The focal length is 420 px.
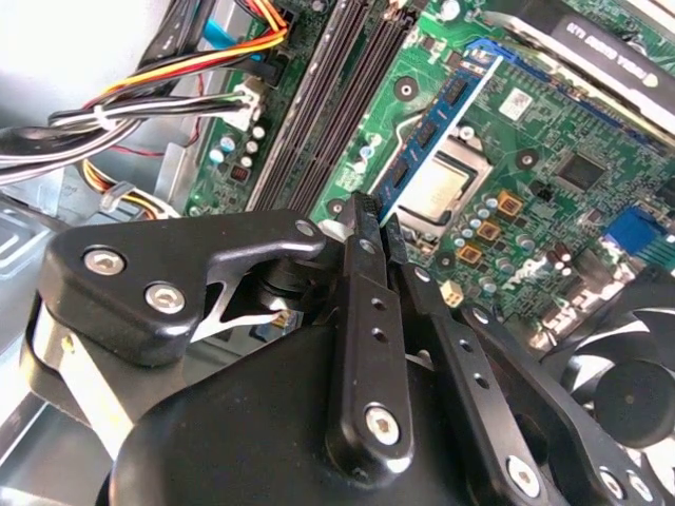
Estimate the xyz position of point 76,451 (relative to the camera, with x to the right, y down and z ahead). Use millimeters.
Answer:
(-143, 111, 227)

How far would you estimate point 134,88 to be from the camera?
165 millimetres

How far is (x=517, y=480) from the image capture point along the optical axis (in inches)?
2.56

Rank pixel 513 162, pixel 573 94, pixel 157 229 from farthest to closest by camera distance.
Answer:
1. pixel 513 162
2. pixel 573 94
3. pixel 157 229

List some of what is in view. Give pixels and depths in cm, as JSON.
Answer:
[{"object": "processor socket", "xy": [443, 190], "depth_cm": 22.8}, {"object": "green motherboard", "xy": [548, 138], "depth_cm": 21.5}, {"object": "black fan", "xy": [623, 390], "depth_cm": 18.0}]

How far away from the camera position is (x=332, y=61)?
195 mm

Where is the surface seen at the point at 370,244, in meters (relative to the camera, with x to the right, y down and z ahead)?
(0.011, -0.002, 0.131)

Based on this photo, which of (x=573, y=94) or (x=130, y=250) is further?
(x=573, y=94)

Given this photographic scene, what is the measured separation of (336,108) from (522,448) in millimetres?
176

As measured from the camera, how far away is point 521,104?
20.7 cm

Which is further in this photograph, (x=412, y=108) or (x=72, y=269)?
(x=412, y=108)

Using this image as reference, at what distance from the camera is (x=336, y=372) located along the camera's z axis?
76 millimetres

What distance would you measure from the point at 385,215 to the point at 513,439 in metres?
0.097

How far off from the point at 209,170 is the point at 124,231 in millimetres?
164

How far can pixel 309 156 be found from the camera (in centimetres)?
22.3

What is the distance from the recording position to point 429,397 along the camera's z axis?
0.085 m

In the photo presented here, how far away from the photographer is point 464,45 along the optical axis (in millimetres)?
194

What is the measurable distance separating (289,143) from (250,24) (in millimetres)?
59
